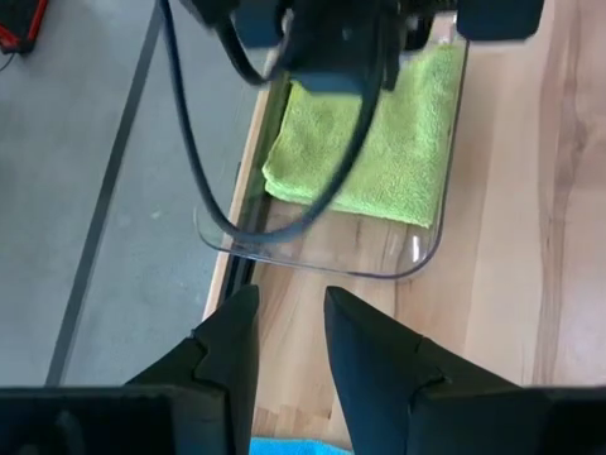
The Euclidean distance from the gripper fingertips to the lime green towel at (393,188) is 25 cm.
